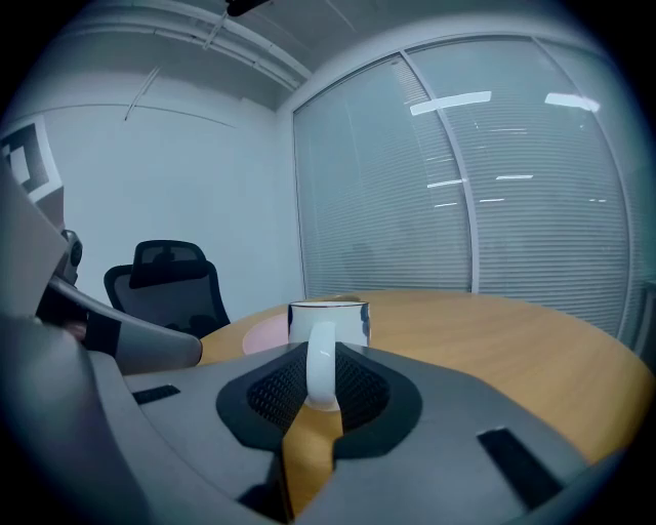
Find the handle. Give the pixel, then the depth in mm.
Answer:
<320, 364>, 94 millimeters
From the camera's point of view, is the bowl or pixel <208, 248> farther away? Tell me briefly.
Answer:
I can't see the bowl here.
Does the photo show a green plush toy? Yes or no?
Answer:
no
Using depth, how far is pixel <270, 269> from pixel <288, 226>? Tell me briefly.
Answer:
Approximately 354 millimeters.
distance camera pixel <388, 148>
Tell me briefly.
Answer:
Roughly 693 millimeters from the viewpoint.
